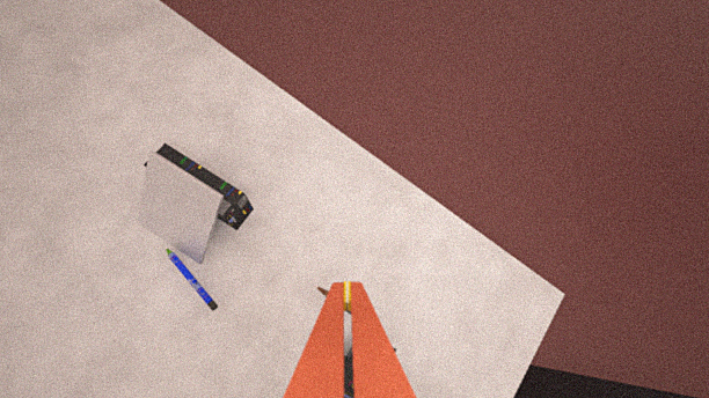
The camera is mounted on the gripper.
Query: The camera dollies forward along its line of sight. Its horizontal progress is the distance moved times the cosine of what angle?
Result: 69 deg.
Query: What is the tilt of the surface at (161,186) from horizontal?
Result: 47 deg.
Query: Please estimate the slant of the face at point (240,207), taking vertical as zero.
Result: 1 deg.
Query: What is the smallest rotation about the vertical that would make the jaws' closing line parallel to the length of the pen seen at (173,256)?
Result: 48 deg.
